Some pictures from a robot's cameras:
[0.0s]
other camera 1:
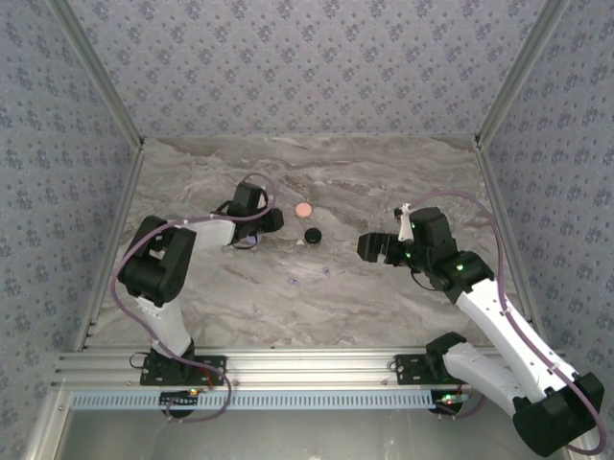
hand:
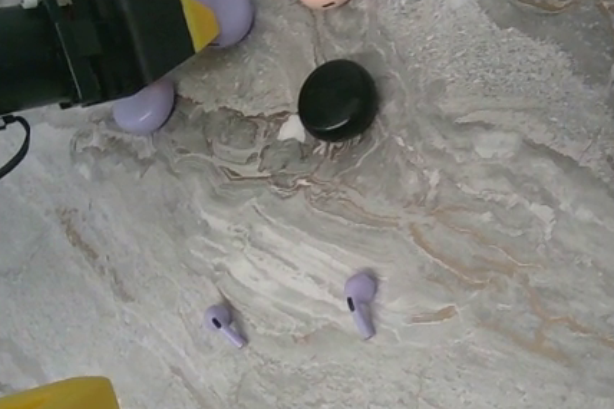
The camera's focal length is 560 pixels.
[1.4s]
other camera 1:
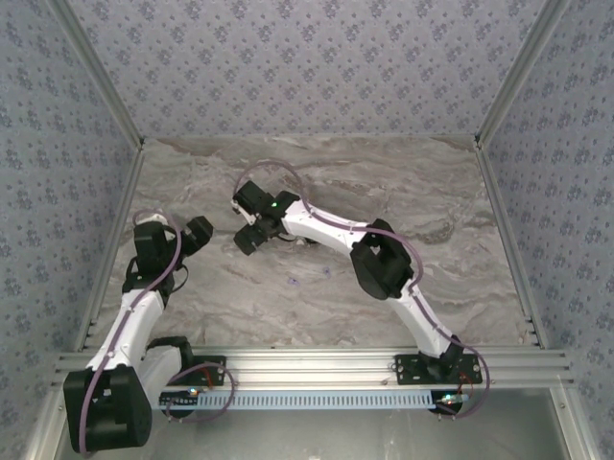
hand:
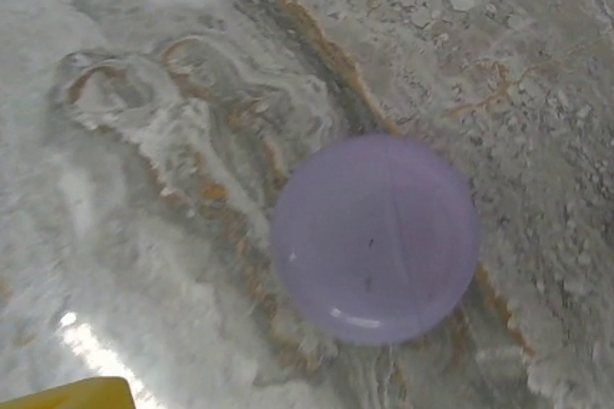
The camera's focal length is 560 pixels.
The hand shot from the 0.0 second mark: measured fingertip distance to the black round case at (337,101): 24.1 cm
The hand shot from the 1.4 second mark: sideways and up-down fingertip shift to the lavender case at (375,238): left by 0.4 cm, up by 0.6 cm
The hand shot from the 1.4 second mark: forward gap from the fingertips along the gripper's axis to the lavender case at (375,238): 4.0 cm
